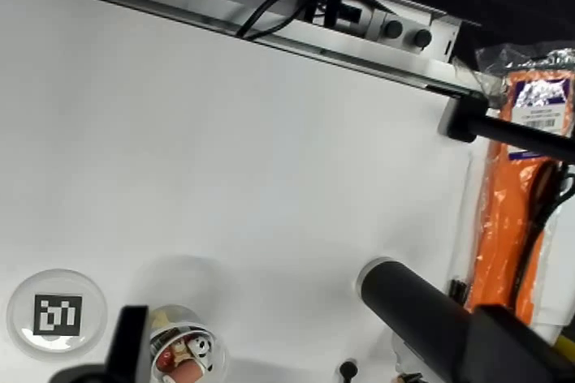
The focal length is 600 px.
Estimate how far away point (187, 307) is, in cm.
75.8
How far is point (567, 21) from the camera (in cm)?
175.0
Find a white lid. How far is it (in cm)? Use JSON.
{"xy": [55, 307], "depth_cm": 71.7}
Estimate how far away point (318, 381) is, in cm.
84.7
